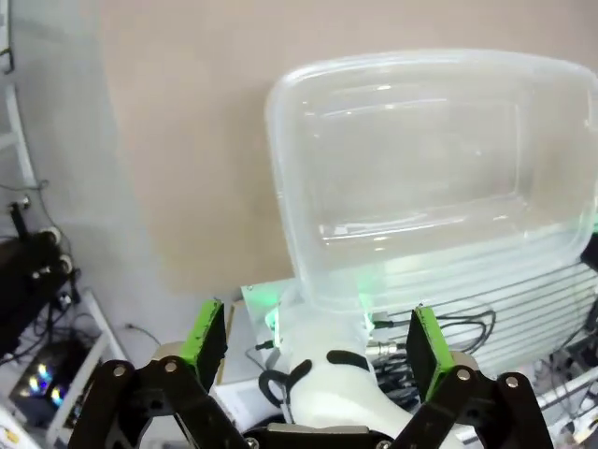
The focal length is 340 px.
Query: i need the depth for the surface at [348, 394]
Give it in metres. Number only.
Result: 0.340
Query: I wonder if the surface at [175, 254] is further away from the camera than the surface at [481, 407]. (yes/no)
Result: Yes.
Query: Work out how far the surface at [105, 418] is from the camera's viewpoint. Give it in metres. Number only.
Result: 0.073
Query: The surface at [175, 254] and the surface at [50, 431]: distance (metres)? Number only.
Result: 1.274
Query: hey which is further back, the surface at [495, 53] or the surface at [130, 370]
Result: surface at [495, 53]
